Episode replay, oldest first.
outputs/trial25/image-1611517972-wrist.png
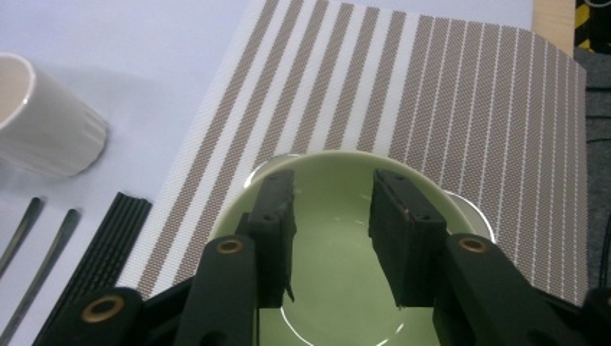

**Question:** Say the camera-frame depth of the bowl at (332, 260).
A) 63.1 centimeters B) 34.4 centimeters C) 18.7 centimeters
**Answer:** C)

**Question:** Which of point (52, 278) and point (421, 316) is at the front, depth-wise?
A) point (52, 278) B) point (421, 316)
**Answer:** B)

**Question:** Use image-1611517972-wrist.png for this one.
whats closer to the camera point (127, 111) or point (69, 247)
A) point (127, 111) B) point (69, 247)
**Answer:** B)

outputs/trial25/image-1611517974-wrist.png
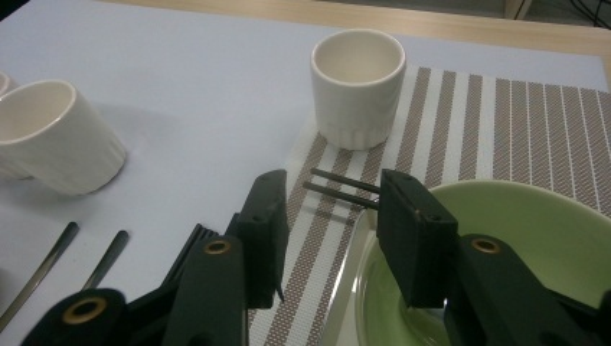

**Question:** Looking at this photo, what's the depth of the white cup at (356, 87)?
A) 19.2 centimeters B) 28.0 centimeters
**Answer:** A)

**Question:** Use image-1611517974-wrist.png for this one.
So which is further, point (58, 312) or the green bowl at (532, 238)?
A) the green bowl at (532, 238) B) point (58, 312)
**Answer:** A)

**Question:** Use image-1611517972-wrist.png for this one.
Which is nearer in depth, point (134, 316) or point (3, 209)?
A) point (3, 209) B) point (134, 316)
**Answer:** B)

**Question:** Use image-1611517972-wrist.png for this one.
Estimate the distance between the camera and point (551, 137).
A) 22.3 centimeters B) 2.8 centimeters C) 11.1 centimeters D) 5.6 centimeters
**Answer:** A)

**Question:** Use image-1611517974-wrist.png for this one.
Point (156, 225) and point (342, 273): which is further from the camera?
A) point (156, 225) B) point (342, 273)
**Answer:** A)

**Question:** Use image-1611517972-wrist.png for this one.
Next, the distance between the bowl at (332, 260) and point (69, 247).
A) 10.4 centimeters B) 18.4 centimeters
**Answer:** B)

